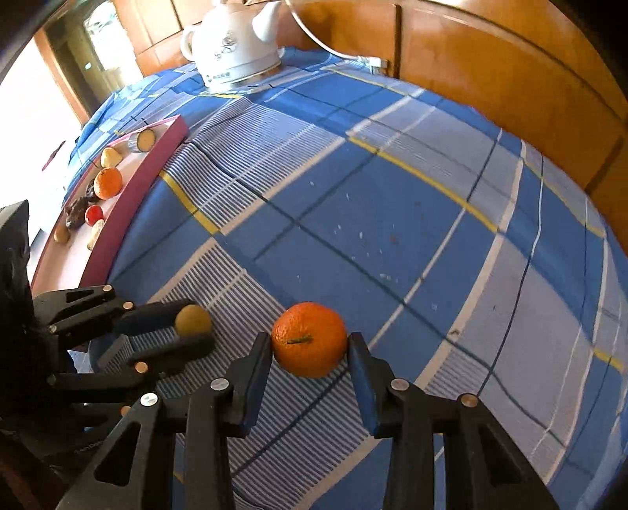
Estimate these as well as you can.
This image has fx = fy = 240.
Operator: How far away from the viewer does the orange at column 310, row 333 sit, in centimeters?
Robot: I'd estimate 10.9 centimeters.
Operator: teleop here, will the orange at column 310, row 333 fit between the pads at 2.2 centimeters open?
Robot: no
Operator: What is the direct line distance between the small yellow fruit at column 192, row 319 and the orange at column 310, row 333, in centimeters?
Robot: My estimate is 7.7 centimeters.
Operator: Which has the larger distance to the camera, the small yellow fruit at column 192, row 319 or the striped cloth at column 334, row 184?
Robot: The striped cloth sits farther back.
